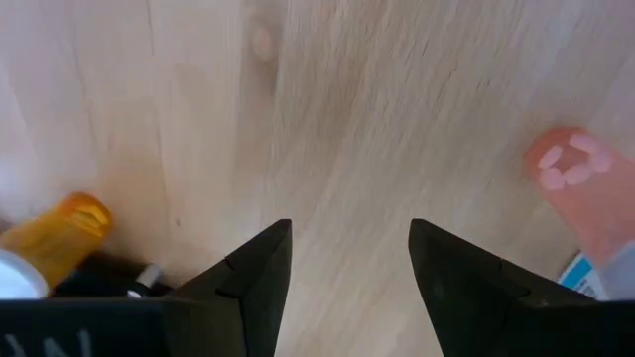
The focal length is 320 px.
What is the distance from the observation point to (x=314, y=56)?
0.111 m

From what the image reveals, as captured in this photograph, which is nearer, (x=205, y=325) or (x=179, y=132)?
(x=205, y=325)

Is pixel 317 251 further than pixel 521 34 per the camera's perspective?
Yes

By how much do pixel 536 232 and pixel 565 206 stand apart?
1.7cm

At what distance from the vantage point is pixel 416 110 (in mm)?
115

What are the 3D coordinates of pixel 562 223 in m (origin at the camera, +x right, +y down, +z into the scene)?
(0.098, 0.017, 0.128)

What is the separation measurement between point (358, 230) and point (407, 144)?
0.048m

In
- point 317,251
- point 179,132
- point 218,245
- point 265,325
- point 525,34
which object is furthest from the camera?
point 218,245

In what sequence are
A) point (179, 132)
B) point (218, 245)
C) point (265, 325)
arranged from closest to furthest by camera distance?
point (265, 325) → point (179, 132) → point (218, 245)

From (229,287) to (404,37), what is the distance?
0.091 metres

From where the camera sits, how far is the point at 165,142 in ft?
0.639

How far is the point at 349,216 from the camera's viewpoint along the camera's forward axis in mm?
145

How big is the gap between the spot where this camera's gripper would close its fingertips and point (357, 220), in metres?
0.036

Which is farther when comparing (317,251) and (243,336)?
(317,251)

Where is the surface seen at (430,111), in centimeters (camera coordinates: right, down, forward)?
(3.9, -2.5, 11.4)

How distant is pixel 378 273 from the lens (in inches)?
6.31

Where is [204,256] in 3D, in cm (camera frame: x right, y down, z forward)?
(-8.7, 5.6, 24.1)

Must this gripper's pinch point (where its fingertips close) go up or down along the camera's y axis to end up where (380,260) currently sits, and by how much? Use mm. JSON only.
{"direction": "down", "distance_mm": 19}

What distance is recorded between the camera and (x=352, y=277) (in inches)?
6.50

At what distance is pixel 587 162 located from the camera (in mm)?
113

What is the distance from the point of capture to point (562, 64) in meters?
0.100

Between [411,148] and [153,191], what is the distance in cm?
17.7

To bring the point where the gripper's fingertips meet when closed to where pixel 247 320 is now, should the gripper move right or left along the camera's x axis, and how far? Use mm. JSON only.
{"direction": "left", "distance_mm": 24}

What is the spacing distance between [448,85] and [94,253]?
0.294m

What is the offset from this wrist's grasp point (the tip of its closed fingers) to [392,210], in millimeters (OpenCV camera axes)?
(21, -6, 30)

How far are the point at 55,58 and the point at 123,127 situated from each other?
1.94 inches

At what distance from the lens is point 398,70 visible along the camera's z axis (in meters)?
0.109
